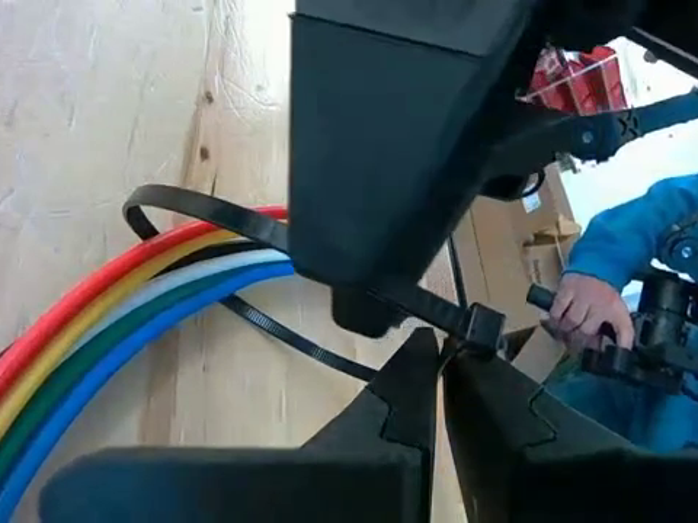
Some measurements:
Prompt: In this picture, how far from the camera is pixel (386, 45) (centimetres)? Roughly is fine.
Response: 6

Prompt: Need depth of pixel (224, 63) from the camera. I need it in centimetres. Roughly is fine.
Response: 20

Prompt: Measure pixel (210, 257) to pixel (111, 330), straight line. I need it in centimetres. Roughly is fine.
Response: 3

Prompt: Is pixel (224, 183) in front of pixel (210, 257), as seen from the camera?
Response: No.

